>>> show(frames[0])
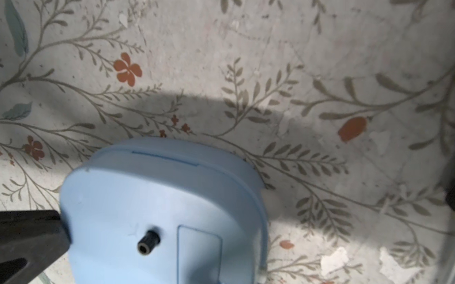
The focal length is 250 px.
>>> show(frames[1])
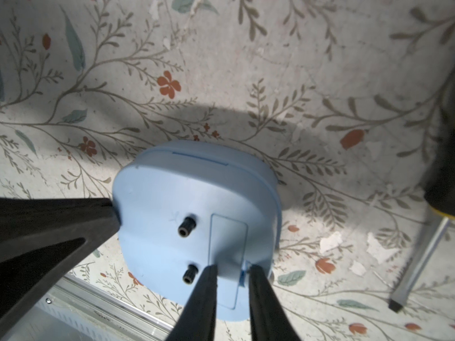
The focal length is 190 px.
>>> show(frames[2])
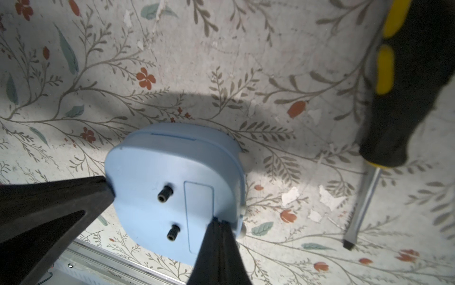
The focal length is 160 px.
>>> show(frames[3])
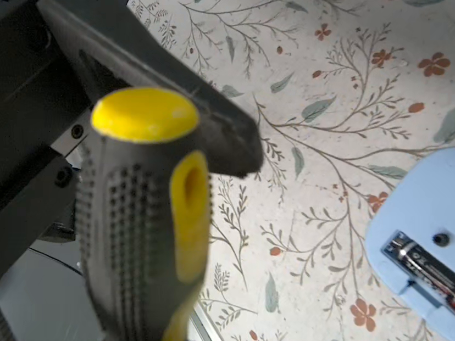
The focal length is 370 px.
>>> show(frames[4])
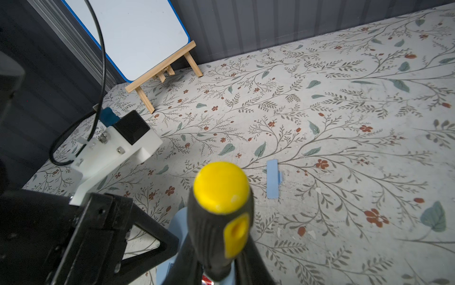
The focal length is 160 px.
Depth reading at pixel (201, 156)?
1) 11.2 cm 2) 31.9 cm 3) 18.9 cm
2
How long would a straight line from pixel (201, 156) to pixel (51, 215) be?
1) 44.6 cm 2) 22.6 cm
2
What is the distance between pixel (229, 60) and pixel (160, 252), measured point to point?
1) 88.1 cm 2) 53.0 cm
2
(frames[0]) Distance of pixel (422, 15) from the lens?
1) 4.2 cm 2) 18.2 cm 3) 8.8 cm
3
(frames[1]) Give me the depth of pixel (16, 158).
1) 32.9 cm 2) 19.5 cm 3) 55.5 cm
2
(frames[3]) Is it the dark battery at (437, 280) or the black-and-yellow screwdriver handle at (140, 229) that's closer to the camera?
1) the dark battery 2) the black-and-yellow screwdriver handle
2
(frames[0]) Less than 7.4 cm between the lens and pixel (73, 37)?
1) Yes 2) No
2
